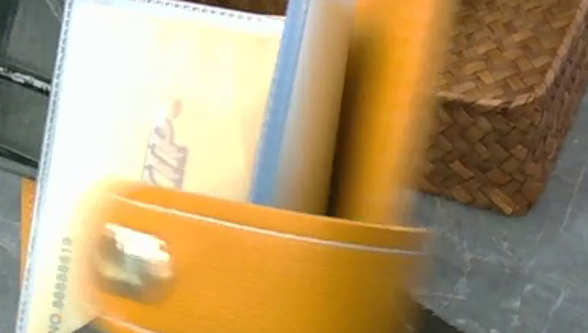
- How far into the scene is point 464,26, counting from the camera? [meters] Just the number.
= 0.445
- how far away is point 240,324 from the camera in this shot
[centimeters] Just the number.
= 8.4
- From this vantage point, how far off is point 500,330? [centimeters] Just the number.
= 30.3
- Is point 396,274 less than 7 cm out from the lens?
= no
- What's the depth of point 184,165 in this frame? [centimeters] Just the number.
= 14.2
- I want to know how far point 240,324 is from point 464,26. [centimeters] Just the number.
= 39.8
